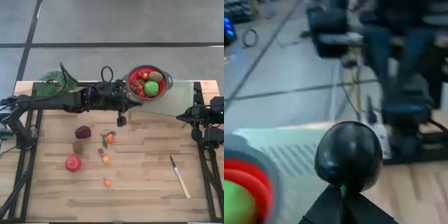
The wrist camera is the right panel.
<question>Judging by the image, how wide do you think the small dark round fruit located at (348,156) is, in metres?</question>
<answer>0.026</answer>
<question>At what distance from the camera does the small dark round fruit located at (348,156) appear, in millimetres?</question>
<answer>93</answer>
